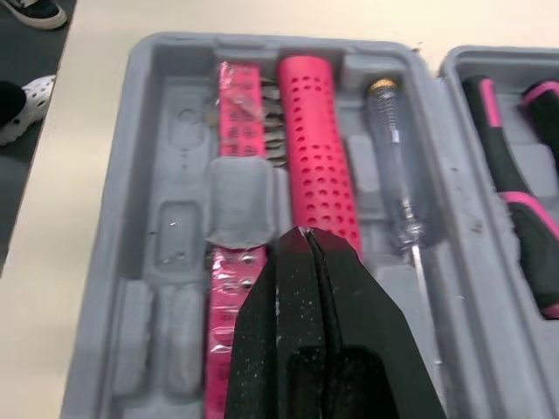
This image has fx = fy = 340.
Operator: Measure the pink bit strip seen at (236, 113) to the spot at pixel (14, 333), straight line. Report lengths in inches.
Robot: 4.1in
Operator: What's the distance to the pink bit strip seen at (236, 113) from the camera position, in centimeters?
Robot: 12.8cm
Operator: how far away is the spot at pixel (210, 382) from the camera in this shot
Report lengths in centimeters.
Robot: 9.1cm
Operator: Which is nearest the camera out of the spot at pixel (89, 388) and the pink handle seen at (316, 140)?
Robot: the spot at pixel (89, 388)
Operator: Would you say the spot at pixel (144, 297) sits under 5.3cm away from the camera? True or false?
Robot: false
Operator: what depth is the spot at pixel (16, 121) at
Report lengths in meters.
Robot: 0.827m
